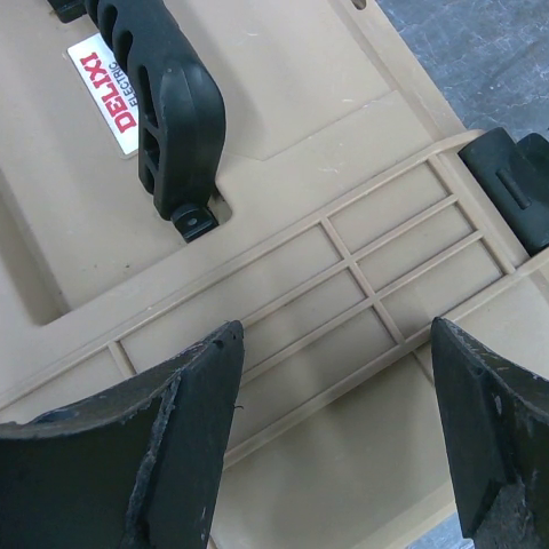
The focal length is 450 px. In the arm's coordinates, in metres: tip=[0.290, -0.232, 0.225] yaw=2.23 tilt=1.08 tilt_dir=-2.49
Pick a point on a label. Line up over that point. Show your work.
Label: pixel (104, 79)
Where the gripper would land: (335, 335)
Error right in the picture ≈ -0.101 m
Error up in the picture ≈ 0.111 m
Picture right, in the arm's axes = (cos(yaw), sin(yaw)) = (cos(2.23), sin(2.23)) = (-0.612, 0.790)
Picture up, in the arm's axes = (-sin(yaw), cos(yaw)) = (-0.790, -0.612)
Move = error right × picture right + error up × picture up = -0.101 × (-0.612, 0.790) + 0.111 × (-0.790, -0.612) = (-0.026, -0.148) m
Goal = tip + move = (0.290, -0.232) + (-0.026, -0.148) = (0.264, -0.380) m
Length of the move = √((-0.026)² + (-0.148)²) = 0.150 m
Lined up before the move (within 0.02 m)? 0.150 ≥ 0.02, so no
